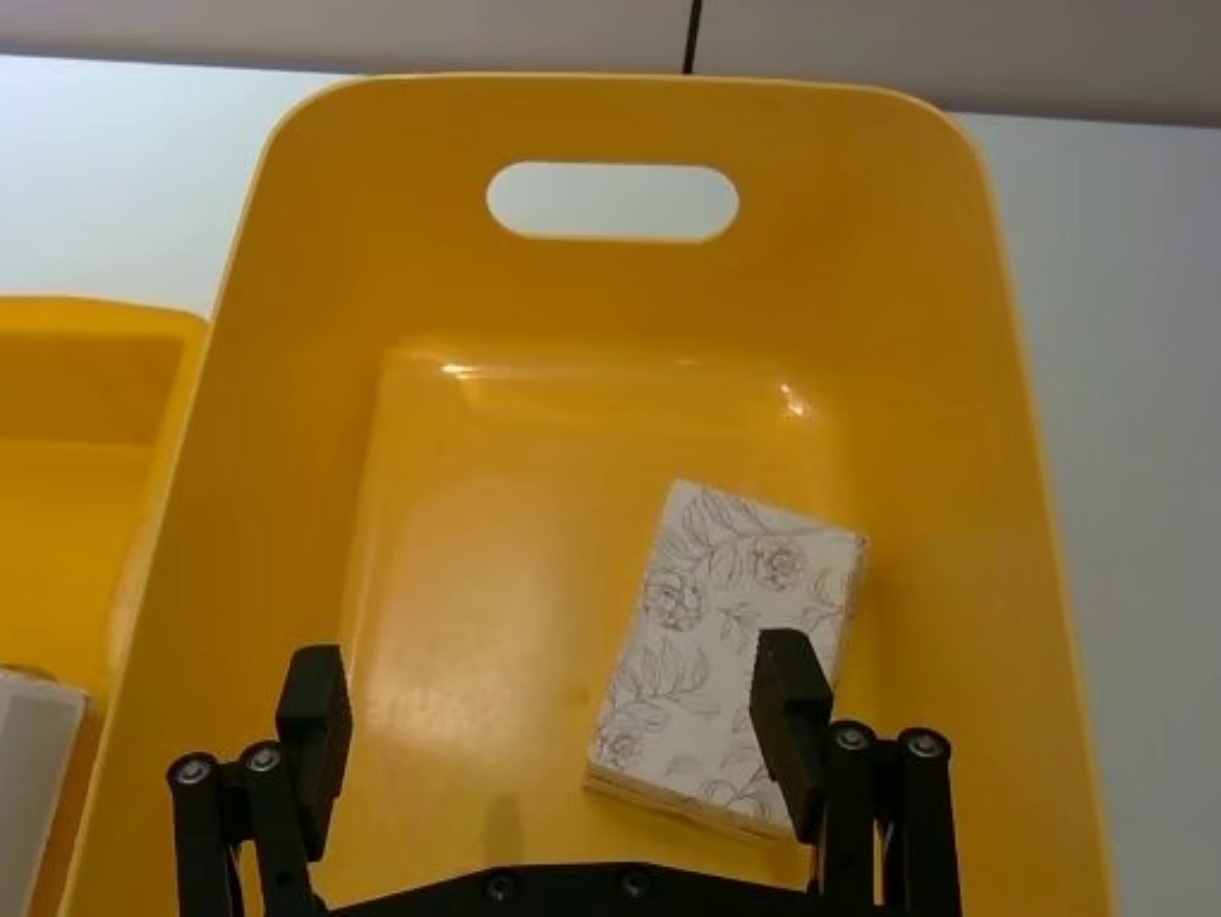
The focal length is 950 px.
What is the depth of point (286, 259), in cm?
27.6
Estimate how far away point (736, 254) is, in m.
0.31
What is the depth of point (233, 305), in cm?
24.8
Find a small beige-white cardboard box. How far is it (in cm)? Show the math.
Pixel: (736, 568)
Edges: (682, 813), (768, 509)
Size in pixels = sqrt((768 - 682)^2 + (813 - 509)^2) = 316 px
Actual size ≈ 10.1 cm
Distance = focal length * actual size / size in pixels = 950 * 10.1 / 316 = 30.4 cm
